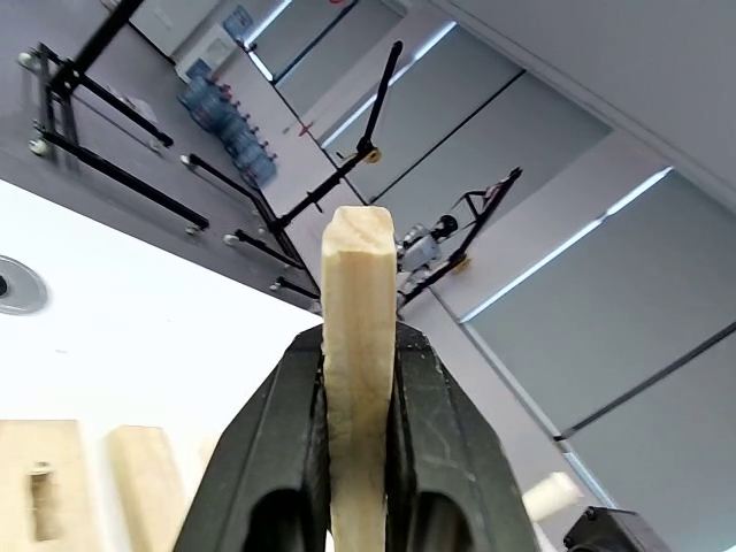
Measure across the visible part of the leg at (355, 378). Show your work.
Physical size ≈ 1.3 cm
Opposite edges: (324, 378), (392, 378)
Apparent size = 392 − 324 = 68 px
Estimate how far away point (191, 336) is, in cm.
40.0
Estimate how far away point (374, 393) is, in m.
0.07
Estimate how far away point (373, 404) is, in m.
0.07
